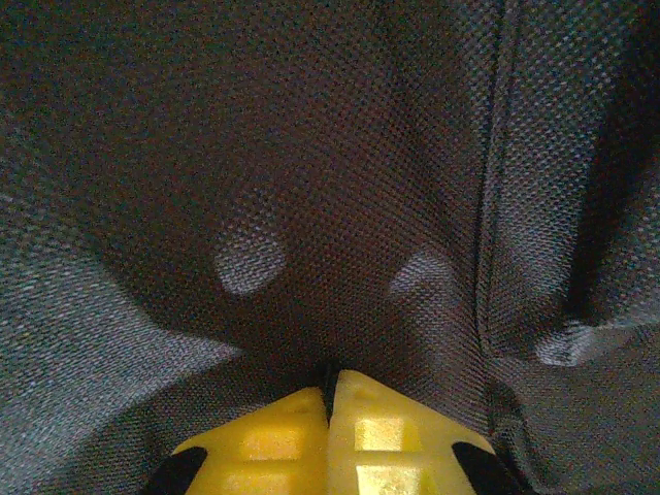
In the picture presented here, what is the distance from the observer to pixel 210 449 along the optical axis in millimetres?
63

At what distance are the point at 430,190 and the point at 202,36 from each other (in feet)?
0.171

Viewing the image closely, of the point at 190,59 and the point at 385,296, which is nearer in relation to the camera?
the point at 190,59

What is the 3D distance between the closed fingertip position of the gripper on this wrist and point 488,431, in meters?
0.049

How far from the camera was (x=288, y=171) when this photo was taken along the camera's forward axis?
0.078 meters

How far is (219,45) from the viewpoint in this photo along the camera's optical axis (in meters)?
0.067

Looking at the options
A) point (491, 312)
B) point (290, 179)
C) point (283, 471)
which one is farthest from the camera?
point (491, 312)

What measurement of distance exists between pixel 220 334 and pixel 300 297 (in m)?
0.020

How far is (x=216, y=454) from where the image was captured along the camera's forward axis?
0.062 meters

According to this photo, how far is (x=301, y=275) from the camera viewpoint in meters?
0.088

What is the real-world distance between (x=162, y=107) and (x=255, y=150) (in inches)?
0.68

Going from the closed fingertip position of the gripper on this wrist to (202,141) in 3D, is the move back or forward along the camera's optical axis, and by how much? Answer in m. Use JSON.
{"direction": "back", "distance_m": 0.020}

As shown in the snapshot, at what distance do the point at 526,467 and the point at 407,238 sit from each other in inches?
3.13

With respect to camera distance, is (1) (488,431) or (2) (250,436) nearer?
(2) (250,436)

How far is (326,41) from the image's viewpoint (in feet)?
0.231

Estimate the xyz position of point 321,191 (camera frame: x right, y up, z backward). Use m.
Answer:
(-0.001, 0.011, -0.081)

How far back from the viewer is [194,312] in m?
0.087

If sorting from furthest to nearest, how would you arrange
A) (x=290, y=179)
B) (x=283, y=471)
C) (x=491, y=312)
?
(x=491, y=312) → (x=290, y=179) → (x=283, y=471)

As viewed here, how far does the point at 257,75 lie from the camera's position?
0.231 ft

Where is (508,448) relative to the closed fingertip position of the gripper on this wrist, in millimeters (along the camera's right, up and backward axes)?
(50, -21, -19)

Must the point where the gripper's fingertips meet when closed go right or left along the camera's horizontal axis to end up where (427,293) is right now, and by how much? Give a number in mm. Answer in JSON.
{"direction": "right", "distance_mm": 22}

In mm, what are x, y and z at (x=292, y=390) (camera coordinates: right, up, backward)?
(-8, -35, -101)

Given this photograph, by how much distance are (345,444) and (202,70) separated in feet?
0.215

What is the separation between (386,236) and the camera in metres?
0.085

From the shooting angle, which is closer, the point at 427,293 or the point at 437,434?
the point at 437,434

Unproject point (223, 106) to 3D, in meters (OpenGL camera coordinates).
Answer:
(-0.018, 0.025, -0.071)
